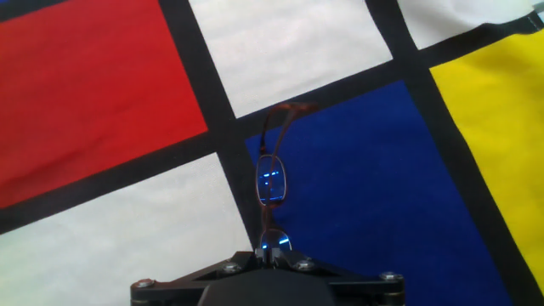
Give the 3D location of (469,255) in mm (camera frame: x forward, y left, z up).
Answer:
(331, -167, -91)

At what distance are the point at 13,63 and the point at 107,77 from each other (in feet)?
0.287

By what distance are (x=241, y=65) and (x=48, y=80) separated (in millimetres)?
175

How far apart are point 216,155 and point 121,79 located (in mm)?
114

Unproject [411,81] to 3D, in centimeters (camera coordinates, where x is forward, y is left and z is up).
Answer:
(36.7, -13.1, 6.5)

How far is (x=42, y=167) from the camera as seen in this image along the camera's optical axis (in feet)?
1.089

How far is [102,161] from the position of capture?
13.22 inches

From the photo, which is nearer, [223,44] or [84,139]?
[84,139]

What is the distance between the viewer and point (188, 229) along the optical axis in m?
0.325

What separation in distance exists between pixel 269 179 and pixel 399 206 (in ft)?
0.382

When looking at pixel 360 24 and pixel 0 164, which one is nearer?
pixel 0 164

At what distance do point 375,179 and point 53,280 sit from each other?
0.281 meters

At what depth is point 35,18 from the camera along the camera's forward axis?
1.197ft

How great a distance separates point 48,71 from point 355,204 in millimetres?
303

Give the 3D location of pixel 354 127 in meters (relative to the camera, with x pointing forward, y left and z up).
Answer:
(0.354, -0.074, 0.020)

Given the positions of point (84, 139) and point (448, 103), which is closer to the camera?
point (84, 139)

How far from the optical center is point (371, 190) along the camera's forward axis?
0.340 m

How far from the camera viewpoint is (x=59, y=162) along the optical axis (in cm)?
33.4

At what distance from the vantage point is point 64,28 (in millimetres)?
364

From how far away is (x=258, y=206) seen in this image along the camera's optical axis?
333 mm

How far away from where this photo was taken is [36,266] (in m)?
0.313
